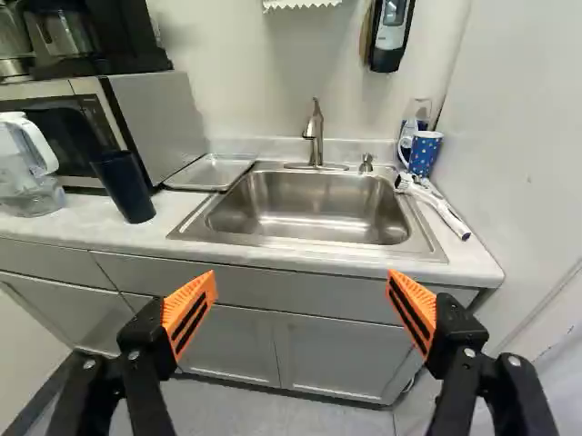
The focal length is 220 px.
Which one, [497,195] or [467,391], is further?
[497,195]

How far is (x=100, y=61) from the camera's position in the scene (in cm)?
51.9

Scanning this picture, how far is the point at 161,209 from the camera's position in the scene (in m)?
0.62

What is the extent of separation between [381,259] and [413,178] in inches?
17.81

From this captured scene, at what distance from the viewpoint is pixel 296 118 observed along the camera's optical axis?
88.0 centimetres

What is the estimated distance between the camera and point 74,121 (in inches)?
21.87

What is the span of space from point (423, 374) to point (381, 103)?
3.150ft

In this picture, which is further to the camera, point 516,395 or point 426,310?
point 426,310

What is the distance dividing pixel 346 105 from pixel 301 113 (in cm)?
17.4

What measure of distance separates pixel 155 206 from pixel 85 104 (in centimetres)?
29.0

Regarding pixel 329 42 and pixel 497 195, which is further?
pixel 329 42

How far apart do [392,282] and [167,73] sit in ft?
2.93

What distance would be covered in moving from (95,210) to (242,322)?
0.54 m

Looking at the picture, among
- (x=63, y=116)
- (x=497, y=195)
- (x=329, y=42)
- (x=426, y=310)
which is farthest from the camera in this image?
(x=329, y=42)

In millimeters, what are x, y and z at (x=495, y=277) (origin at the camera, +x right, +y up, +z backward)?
(379, -97, -413)

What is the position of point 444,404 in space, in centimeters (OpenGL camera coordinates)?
(5.7, -7.0, -8.4)

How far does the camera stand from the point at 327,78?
2.584 ft

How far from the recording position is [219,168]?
0.87 meters

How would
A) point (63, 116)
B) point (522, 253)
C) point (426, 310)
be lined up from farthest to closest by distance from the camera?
point (63, 116)
point (522, 253)
point (426, 310)

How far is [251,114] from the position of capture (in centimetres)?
89.3

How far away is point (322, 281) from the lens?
484mm

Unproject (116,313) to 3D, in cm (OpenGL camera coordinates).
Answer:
(-61.8, -29.4, -73.1)

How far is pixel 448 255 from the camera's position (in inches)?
17.92
